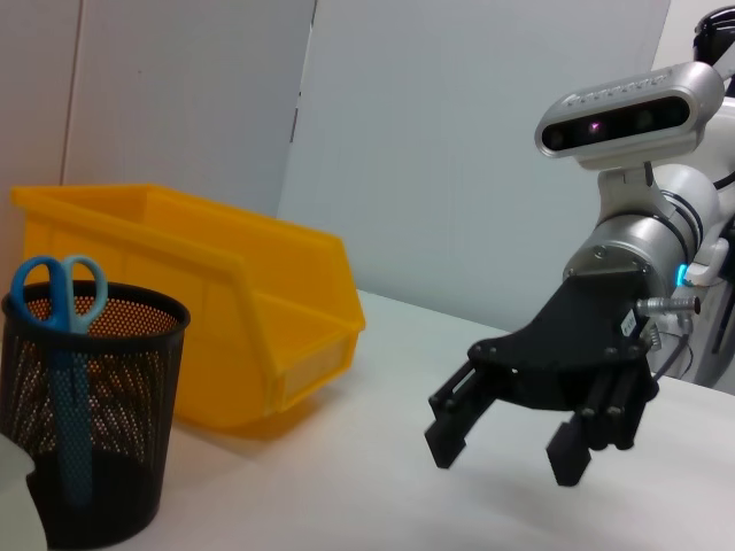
How far is pixel [46, 23] from me, looking through this camera? Report lengths in m. Number only.
=> 0.478
How much further from the camera does pixel [478, 56] appear to be than pixel [169, 240]? Report lengths in m. Number only.
=> 0.388
What is the distance between the camera and pixel [66, 387]? Report lengths in m. Number only.
=> 0.301
Which one is farther, camera-wise: pixel [478, 510] or pixel [548, 38]?
=> pixel [548, 38]
Checking: how far is pixel [360, 91] from my camera right now? Report lengths in m. Number only.
=> 0.856
Give an estimate of the distance between pixel [46, 23] and pixel [169, 240]. Report lengths in m. Number only.
=> 0.188
What is the Euclidean distance between pixel [478, 56] and pixel [66, 387]? Report lengths in m. Number only.
=> 0.647
